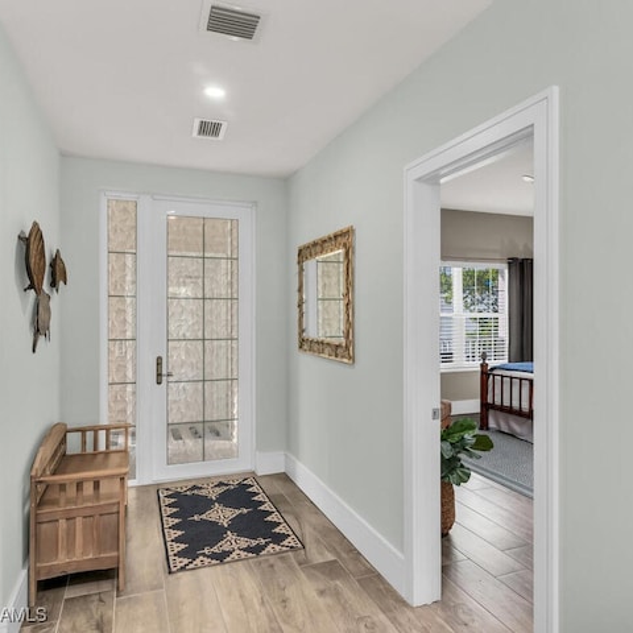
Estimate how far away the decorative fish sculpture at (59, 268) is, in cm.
355.7
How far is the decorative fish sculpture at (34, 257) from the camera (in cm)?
271.5
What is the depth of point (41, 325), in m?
2.992
